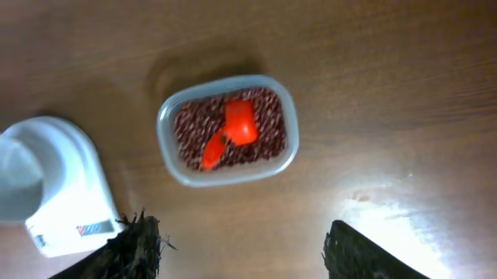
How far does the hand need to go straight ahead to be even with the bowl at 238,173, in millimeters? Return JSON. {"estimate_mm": 187}
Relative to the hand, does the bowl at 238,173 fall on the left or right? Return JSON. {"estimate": "left"}
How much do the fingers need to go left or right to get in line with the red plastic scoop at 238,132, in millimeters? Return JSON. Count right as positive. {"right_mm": -10}
